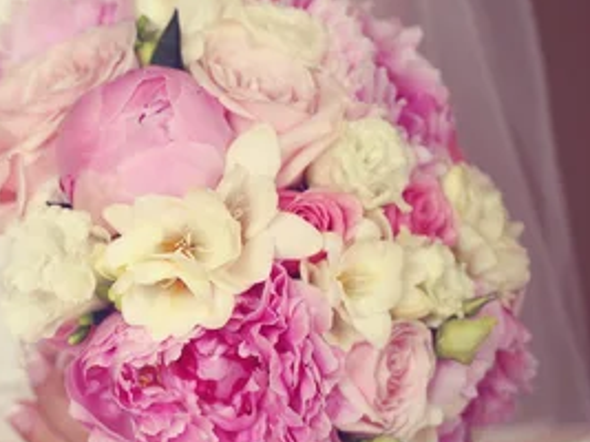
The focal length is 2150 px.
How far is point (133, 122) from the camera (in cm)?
88.7
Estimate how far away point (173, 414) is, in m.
0.880
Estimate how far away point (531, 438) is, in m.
1.214
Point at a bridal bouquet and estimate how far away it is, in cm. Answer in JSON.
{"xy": [248, 248], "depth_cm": 87.3}
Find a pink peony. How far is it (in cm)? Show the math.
Position in the image: (219, 403)
Opposite edges: (74, 414), (334, 396)
Apparent size = √((334 − 74)² + (414 − 396)²) = 261 px
Actual size ≈ 10.7 cm
Depth = focal length × actual size ÷ apparent size = 2150 × 10.7 ÷ 261 = 88.1 cm
